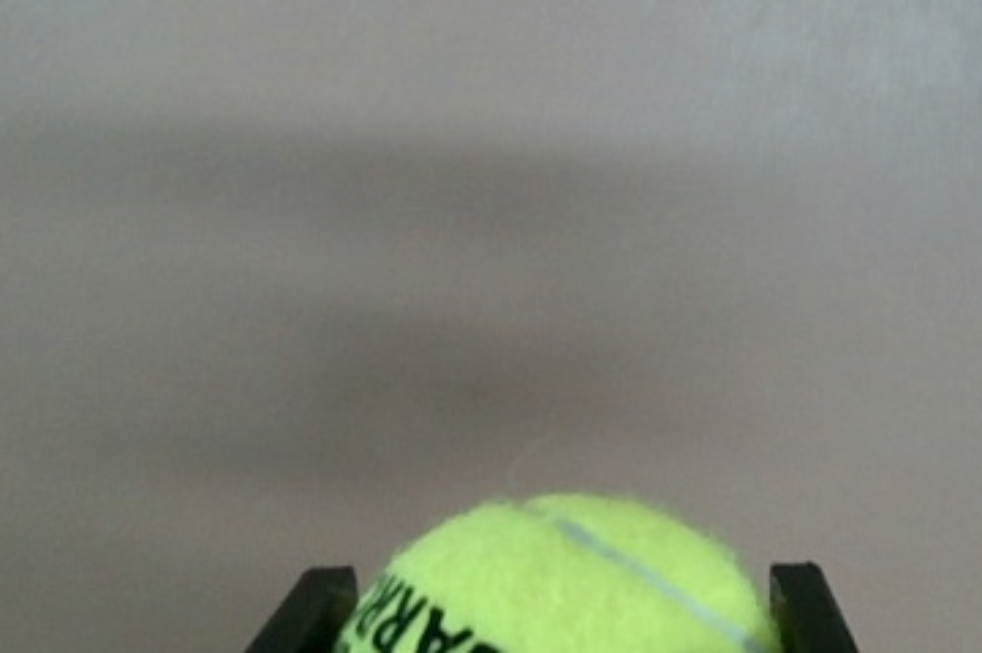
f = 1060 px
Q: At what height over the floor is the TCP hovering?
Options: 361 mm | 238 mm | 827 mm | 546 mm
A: 238 mm
